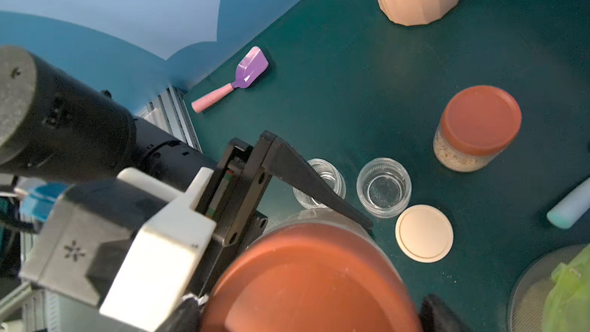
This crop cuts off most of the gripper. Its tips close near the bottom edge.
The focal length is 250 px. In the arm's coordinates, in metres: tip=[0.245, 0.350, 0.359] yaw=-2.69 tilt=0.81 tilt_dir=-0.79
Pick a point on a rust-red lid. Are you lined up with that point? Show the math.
Rust-red lid: pixel (304, 301)
Where the gripper would land if lowered straight down: (303, 313)
Error right in the picture ≈ 0.007 m
Error up in the picture ≈ 0.007 m
Picture right, in the arm's axes = (cos(yaw), sin(yaw)) = (cos(-2.69), sin(-2.69)) = (-0.900, -0.436)
Picture up, in the arm's axes = (-sin(yaw), cos(yaw)) = (0.436, -0.900)
Move = error right · picture right + error up · picture up = 0.007 · (-0.900, -0.436) + 0.007 · (0.436, -0.900) = (-0.003, -0.009) m
Goal = tip + move = (0.245, 0.350) + (-0.003, -0.009) = (0.242, 0.341) m
Length of the move = √((-0.003)² + (-0.009)²) = 0.009 m
Lined up (within 0.02 m)? 0.009 < 0.02, so yes
